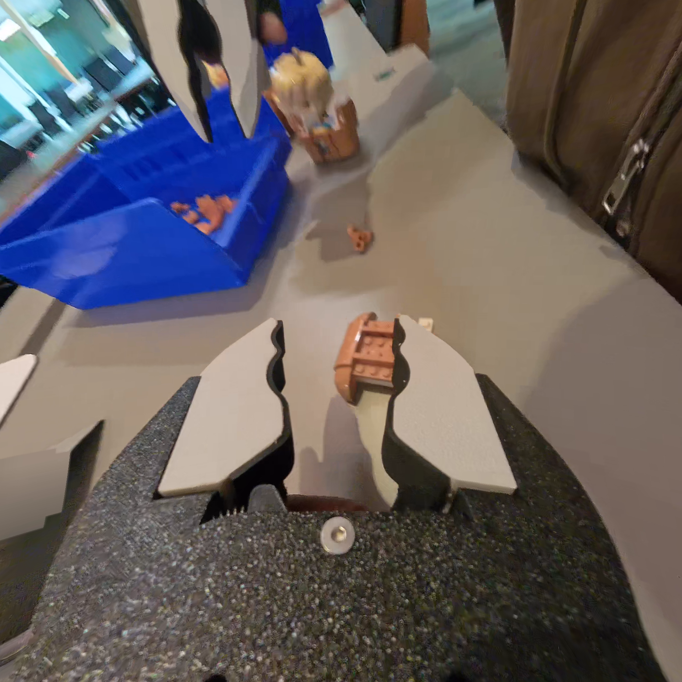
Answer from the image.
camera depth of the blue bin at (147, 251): 24.3 centimetres.
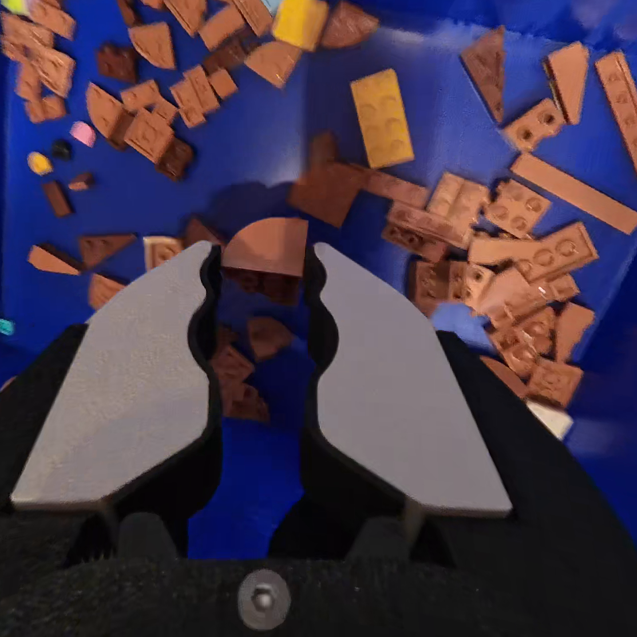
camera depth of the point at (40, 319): 21.5 centimetres.
